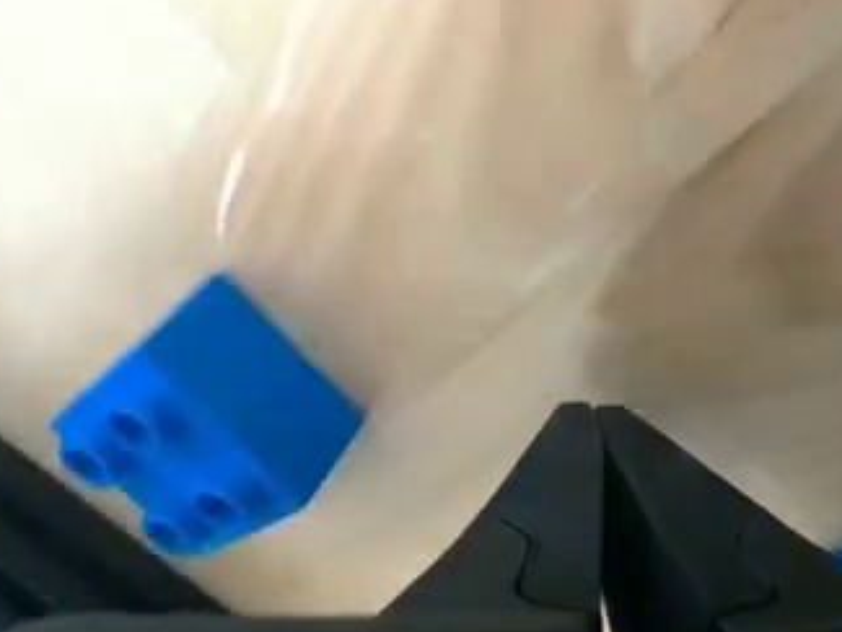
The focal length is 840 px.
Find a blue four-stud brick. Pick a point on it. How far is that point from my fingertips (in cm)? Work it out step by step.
Where the fingertips would meet: at (584, 449), depth ≈ 11.0 cm
Blue four-stud brick: at (203, 413), depth ≈ 11.4 cm
Forward = object depth - fingertip depth = 11.4 - 11.0 = 0.4 cm
Right of the fingertips ≈ -5.2 cm
Down from the fingertips ≈ -0.4 cm
Total distance = √(forward² + right² + down²) = √(0.4² + (-5.2)² + (-0.4)²) = 5.2 cm
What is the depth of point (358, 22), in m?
0.093
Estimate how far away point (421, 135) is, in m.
0.099
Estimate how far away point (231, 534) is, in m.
0.125
